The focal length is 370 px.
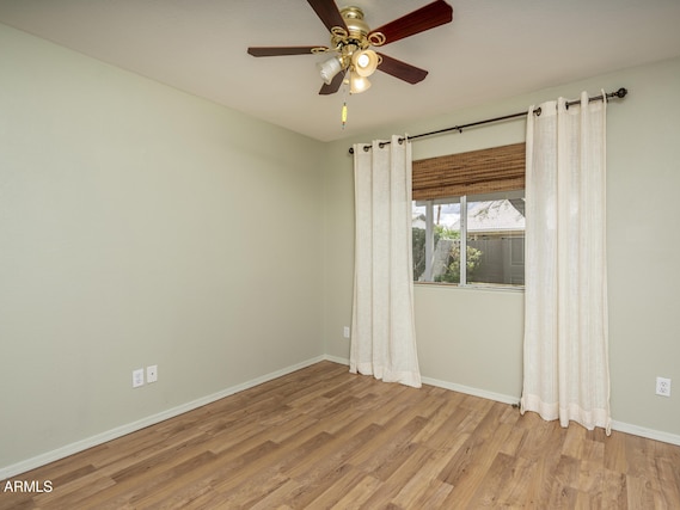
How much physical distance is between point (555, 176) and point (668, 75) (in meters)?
0.87

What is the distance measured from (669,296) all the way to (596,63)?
1603 mm

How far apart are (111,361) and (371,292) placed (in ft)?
7.26

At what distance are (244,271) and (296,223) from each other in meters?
0.83

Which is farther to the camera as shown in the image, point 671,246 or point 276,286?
point 276,286

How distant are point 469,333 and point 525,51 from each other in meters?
2.16

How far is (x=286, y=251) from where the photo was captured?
12.3 feet

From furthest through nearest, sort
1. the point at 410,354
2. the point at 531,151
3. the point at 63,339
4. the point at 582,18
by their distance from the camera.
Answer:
the point at 410,354 → the point at 531,151 → the point at 63,339 → the point at 582,18

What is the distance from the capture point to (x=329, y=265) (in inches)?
165

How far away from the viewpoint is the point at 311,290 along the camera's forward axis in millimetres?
4056

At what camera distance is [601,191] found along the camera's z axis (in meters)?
2.49

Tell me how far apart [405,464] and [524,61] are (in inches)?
104

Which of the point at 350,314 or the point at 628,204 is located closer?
the point at 628,204

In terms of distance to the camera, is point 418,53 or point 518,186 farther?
point 518,186

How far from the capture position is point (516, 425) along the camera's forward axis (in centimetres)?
260

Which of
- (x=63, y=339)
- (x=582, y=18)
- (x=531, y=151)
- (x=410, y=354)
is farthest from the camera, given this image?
(x=410, y=354)

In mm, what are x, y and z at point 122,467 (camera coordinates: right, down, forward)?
(-1256, 1231, 2163)

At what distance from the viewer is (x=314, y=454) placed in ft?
7.49

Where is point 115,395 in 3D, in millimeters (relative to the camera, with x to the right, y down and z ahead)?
(-1504, 946, 2509)

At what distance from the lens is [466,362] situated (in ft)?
10.5

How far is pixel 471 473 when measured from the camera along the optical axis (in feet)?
6.78

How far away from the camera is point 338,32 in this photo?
1732 millimetres

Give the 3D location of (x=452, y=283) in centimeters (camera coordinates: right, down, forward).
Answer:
(103, 26, 335)
